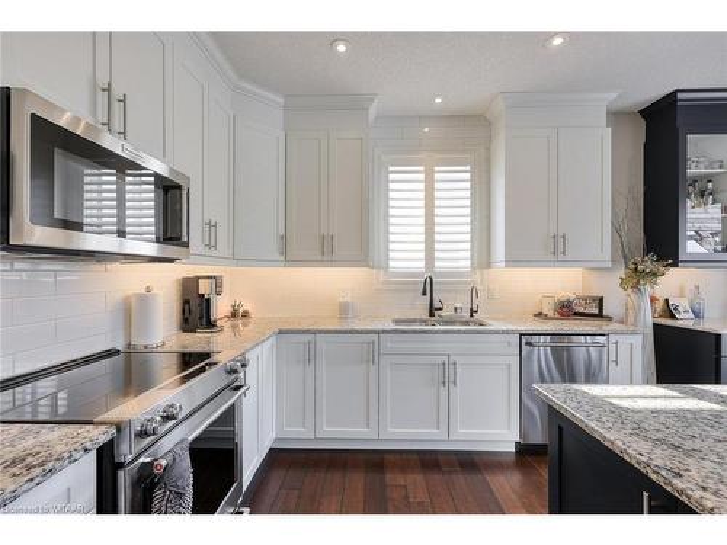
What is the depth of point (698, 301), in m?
3.062
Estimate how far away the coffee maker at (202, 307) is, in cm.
251.6
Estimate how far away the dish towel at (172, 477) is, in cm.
113.8
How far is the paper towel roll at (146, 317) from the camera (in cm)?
198.8
